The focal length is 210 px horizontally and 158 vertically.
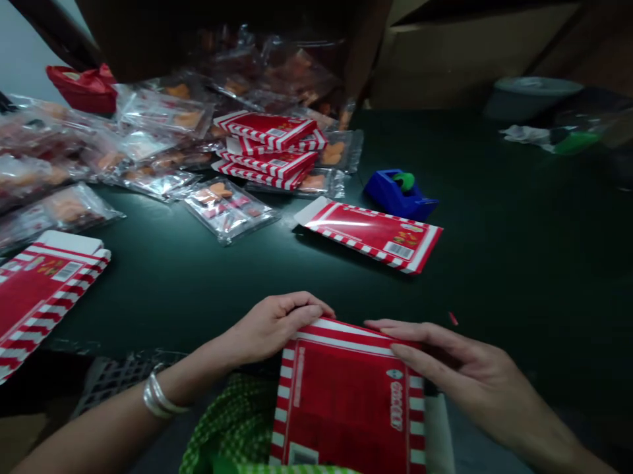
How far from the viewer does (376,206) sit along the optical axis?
1.684 feet

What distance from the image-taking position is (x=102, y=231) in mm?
364

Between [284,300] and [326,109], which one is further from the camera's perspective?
[326,109]

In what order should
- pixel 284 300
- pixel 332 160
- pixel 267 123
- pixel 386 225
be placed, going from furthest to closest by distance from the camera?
pixel 332 160
pixel 267 123
pixel 386 225
pixel 284 300

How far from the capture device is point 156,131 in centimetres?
46.9

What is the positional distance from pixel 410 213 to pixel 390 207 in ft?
0.139

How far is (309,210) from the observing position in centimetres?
43.1

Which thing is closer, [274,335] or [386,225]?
[274,335]

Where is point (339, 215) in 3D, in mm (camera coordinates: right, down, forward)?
(42, -56, 431)

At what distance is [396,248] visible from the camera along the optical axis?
39.2 centimetres

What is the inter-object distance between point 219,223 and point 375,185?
14.04 inches

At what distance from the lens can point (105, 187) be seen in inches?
15.96

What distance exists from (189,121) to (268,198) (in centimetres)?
33.6

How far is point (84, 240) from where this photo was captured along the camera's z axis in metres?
0.283

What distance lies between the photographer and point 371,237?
39.8 centimetres

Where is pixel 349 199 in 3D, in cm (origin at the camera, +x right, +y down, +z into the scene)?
(7.6, -12.4, 55.4)

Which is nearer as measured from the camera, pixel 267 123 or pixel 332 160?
pixel 267 123

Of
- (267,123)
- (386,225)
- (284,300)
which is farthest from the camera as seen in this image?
(267,123)

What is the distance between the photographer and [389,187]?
0.478 m

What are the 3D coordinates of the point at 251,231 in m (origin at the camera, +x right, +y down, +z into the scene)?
(-0.125, -0.014, 0.393)

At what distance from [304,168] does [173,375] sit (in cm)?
51.9

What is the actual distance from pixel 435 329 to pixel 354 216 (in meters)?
0.270

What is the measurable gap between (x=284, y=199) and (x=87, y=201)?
42.6cm
